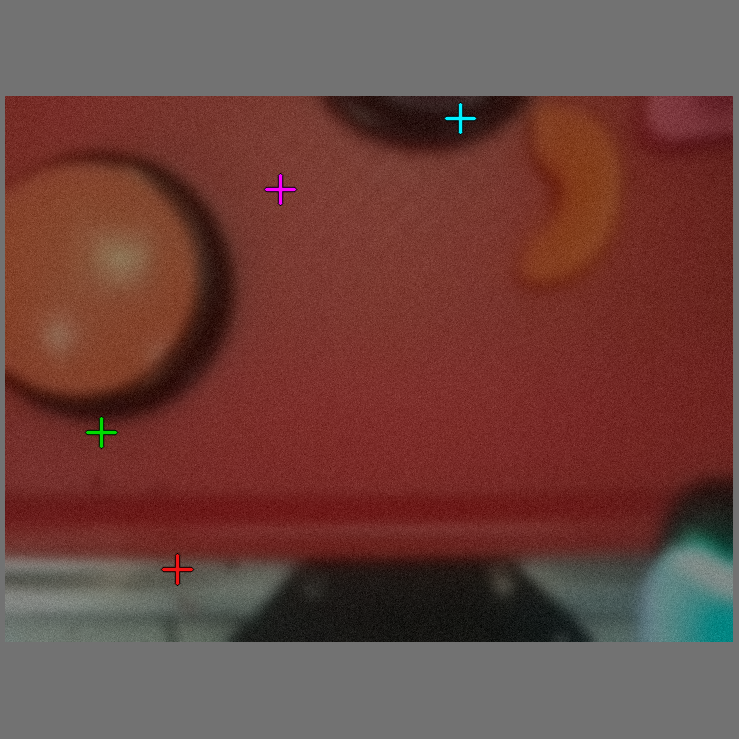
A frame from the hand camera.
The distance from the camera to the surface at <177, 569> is 30.5cm.
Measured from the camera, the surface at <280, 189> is 30.0cm away.
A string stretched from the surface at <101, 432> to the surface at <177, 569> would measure 5.5cm.
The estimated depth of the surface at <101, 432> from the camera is 29.6cm.
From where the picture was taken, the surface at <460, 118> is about 29.1cm away.
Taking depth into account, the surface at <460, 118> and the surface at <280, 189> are 6.6cm apart.
